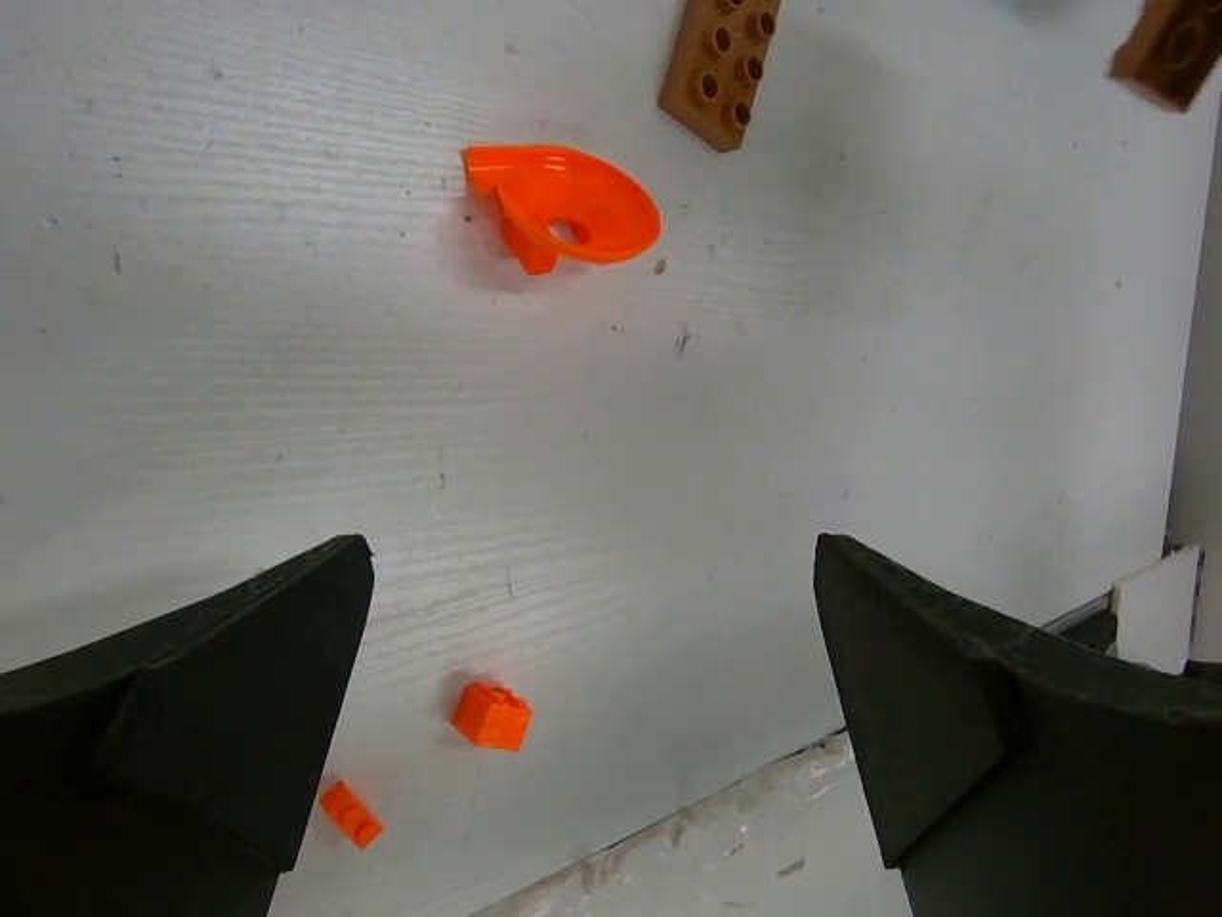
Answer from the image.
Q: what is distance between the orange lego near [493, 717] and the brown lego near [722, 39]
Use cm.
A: 22.3 centimeters.
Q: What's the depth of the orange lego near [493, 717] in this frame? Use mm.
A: 216 millimeters.
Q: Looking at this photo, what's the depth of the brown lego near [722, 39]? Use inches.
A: 9.4 inches.
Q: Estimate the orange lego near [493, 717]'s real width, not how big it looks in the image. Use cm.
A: 2.1 centimeters.
